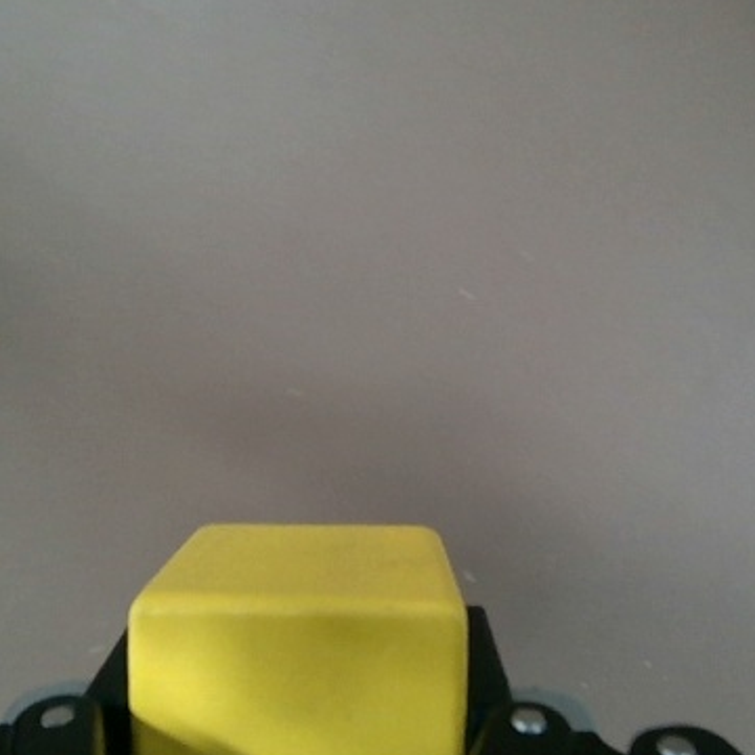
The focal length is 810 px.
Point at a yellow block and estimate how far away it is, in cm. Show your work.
Position in the image: (298, 649)
Edge pixels: (131, 688), (464, 688)
Apparent size = 464 - 131 = 333 px
Actual size ≈ 5.0 cm
Depth = focal length * actual size / apparent size = 810 * 5.0 / 333 = 12.2 cm
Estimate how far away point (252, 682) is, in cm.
12.0
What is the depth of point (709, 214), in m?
0.392
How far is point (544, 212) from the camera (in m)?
0.389
